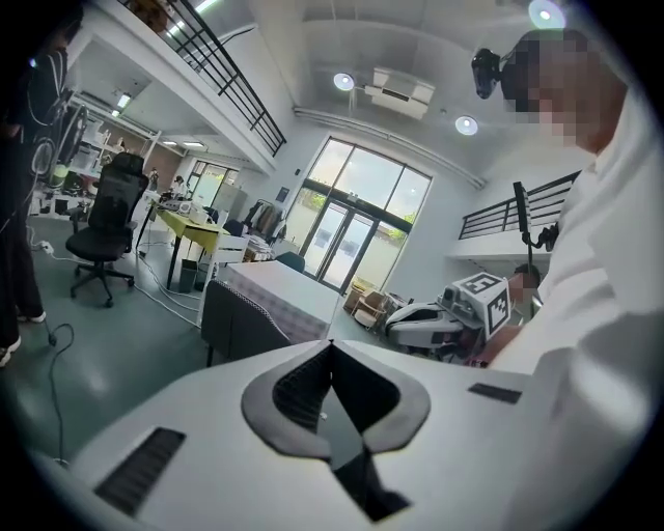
Tell me how far into the scene the spot at [284, 213] sits, measured from the camera. I need it in m. 4.27 metres.
Based on this photo, what's the distance between the spot at [433, 248] and the spot at [299, 261] in m? 3.75 metres.
Order the spot at [253, 174] and the spot at [433, 248] by distance to the camera: which is closest? The spot at [433, 248].
